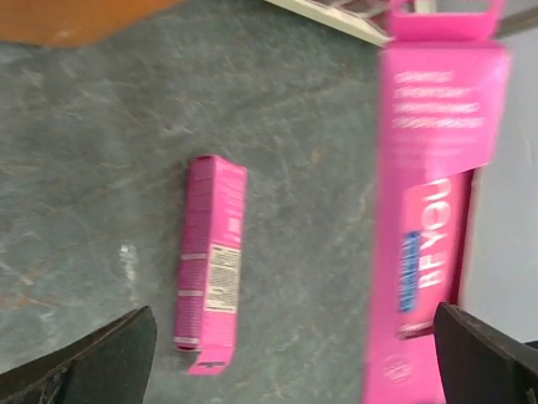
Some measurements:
the orange basket seen at (x=61, y=1) z-depth: 0.238 meters
left or right from the fingertips to the orange basket seen at (x=61, y=1): left
the hot pink toothpaste box seen at (x=445, y=70) forward distance from tips along the approach axis: 0.055 meters
